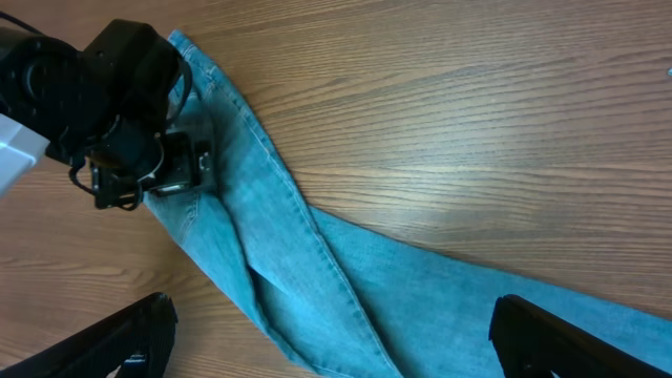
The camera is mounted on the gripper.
- What's the sideways correction so the jaws line up with the jeans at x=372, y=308, in metres? Number only. Use signs: + is right.
= 0.048
- Is the jeans still farther away than 0.11 m along the line the tool tip is pointing? Answer yes or no.
= yes
